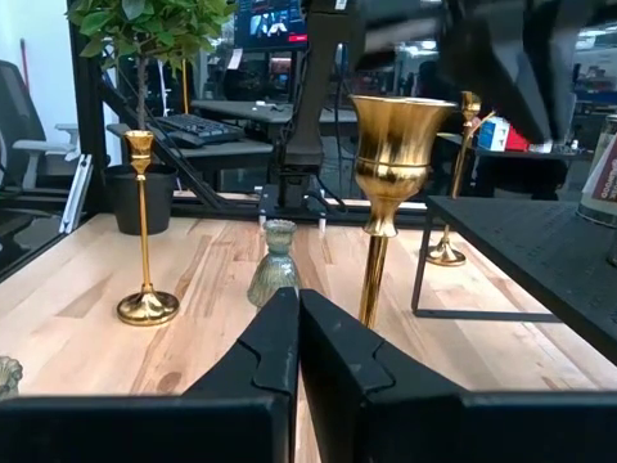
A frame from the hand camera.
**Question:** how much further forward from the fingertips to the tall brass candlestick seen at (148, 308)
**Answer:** Around 0.298 meters.

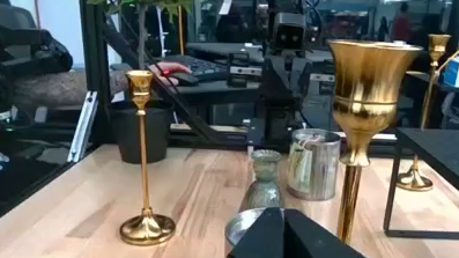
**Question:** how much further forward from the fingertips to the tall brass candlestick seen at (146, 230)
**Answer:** Around 0.295 meters.

